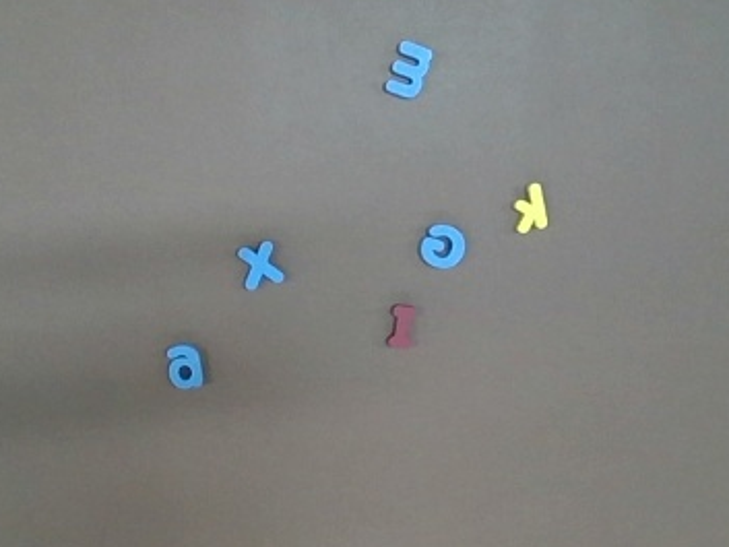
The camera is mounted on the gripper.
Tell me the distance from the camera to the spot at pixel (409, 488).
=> approximately 61.7cm
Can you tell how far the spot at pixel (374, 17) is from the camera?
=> approximately 55.6cm
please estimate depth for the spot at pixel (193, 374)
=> approximately 58.2cm
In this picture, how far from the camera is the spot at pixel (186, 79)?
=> approximately 55.1cm
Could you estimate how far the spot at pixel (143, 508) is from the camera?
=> approximately 60.1cm
